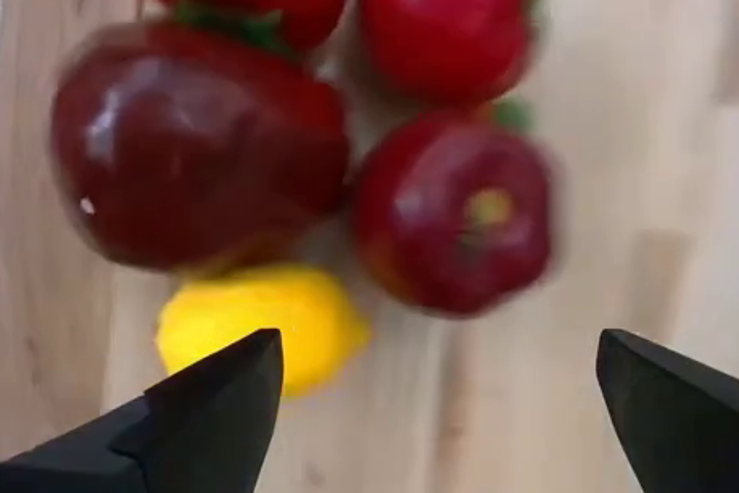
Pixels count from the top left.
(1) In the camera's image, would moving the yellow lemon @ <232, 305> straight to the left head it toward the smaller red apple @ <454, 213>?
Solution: No.
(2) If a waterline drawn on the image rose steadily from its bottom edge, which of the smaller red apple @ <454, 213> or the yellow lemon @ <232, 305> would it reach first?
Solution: The yellow lemon.
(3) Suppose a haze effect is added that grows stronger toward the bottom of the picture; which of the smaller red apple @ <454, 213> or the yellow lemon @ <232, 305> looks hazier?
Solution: The yellow lemon.
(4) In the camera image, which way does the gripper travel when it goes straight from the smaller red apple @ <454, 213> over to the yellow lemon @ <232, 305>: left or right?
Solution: Left.
